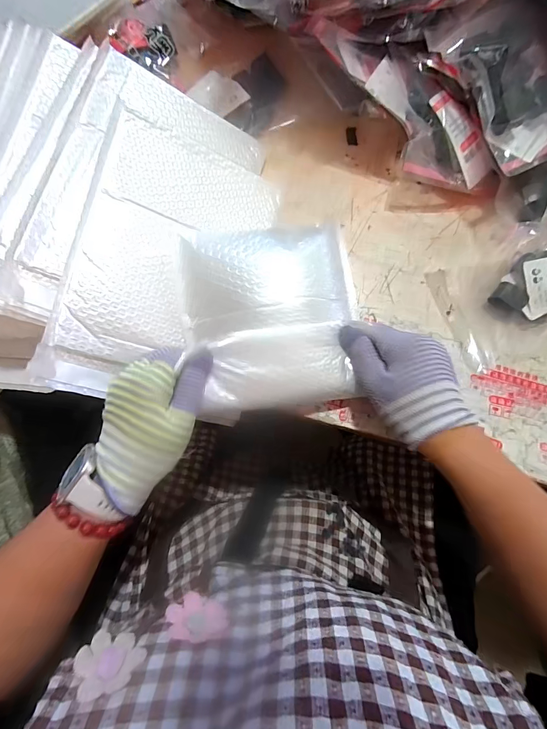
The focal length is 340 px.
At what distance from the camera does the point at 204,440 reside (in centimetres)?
56.4

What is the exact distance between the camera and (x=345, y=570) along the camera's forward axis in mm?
343

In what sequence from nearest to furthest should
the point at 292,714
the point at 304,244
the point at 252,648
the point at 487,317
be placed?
1. the point at 292,714
2. the point at 252,648
3. the point at 304,244
4. the point at 487,317

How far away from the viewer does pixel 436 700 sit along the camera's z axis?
17.6 centimetres

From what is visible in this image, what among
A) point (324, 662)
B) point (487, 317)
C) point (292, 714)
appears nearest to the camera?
point (292, 714)

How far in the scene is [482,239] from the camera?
0.403m

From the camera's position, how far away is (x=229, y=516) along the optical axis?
392 mm

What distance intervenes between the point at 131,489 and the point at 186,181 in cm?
30.6

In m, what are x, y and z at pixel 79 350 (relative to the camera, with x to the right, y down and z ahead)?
(-0.176, -0.013, 0.312)

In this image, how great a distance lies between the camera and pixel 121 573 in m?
0.390

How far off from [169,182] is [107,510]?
1.031ft

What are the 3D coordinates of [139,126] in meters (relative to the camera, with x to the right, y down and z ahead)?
(-0.133, -0.236, 0.339)

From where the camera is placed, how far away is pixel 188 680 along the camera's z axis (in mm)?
198

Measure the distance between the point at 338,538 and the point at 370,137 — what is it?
0.482 m

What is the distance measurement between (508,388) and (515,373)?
0.020 m

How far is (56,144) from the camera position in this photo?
0.323 meters

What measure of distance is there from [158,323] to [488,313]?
1.152ft

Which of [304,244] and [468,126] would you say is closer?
[304,244]

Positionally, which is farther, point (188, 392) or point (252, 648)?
point (188, 392)

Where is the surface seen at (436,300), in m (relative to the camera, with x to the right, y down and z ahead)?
(0.182, -0.072, 0.384)

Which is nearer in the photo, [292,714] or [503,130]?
[292,714]

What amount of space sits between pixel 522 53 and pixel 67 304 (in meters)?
0.511

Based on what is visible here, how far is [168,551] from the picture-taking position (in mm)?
368
